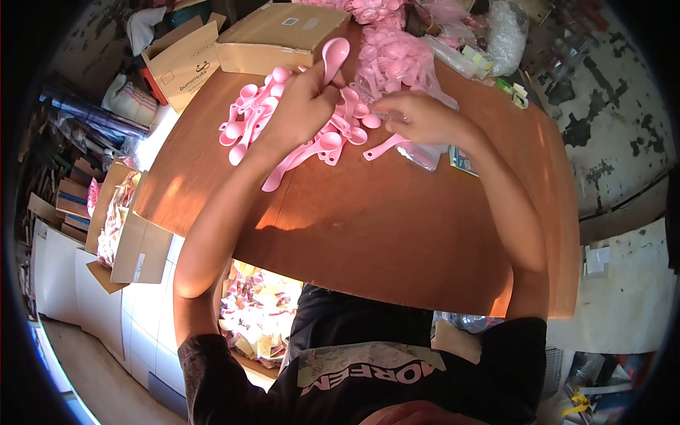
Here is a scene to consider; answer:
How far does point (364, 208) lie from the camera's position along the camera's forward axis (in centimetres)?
34.3

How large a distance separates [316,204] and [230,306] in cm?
86.2

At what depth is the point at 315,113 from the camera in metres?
0.203

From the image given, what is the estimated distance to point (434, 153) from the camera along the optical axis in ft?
1.241

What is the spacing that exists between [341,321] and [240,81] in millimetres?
591

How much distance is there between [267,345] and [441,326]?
843 millimetres

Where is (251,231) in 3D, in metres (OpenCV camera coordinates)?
(-0.150, 0.020, 0.312)

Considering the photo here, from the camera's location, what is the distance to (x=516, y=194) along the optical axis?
21.5 cm

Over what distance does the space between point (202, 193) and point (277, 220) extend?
0.149 m

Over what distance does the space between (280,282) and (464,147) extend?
3.007 feet

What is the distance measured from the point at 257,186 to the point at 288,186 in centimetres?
11.4

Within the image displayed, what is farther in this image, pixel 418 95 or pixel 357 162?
pixel 357 162

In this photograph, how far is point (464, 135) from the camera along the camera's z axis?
8.91 inches

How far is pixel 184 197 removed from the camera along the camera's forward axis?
0.306 meters

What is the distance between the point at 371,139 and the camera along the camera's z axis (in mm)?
381

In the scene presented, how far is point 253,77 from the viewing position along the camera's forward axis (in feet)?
1.286

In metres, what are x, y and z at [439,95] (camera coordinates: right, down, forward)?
(0.213, -0.292, 0.431)

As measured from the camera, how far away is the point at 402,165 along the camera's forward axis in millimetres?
377

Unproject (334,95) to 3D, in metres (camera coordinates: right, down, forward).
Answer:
(-0.016, -0.135, 0.214)
